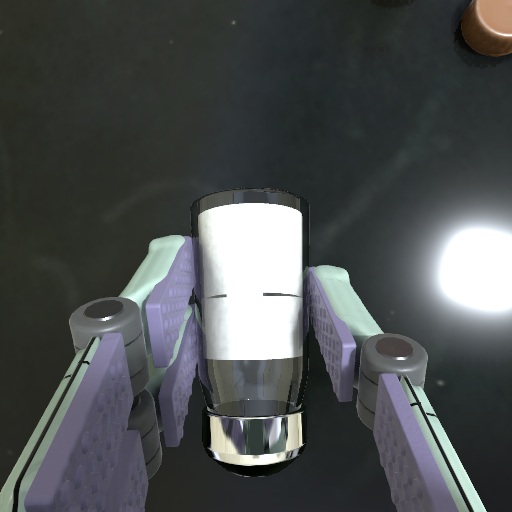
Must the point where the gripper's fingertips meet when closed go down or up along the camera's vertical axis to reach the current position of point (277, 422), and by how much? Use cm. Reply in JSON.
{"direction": "down", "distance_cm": 2.9}

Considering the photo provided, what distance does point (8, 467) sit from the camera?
0.861ft

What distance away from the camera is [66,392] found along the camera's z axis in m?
0.068

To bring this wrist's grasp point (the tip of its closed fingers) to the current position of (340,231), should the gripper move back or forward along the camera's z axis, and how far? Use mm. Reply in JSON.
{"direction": "forward", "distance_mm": 117}

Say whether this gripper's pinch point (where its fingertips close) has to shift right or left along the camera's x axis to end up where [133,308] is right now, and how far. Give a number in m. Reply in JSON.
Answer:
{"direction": "left", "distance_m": 0.026}

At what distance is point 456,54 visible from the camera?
247 mm

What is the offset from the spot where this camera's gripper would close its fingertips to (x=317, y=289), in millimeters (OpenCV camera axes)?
(20, -9, -1)

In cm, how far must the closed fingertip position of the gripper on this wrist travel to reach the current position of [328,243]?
12.8

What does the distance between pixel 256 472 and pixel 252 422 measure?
0.052 feet

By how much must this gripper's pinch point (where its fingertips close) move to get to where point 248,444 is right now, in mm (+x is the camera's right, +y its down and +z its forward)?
(-1, 34, -14)

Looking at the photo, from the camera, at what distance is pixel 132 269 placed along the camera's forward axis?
0.856ft

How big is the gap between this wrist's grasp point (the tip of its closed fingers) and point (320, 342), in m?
0.022

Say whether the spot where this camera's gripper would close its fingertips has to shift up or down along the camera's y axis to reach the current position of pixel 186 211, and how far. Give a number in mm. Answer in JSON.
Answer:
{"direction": "up", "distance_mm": 47}

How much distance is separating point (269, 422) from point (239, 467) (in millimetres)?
16

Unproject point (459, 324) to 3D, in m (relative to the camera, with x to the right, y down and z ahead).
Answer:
(0.117, 0.039, 0.238)

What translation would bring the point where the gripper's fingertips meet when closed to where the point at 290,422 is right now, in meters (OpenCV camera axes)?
(0.011, 0.029, -0.009)

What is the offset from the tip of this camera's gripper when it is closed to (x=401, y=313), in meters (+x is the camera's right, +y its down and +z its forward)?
(0.086, 0.014, 0.110)

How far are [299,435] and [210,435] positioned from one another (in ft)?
0.087

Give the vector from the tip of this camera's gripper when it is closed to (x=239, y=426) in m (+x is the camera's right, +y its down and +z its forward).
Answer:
(-0.004, 0.029, -0.013)

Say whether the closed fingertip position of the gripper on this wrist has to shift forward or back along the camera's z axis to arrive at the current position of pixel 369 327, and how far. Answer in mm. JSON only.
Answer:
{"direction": "back", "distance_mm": 23}
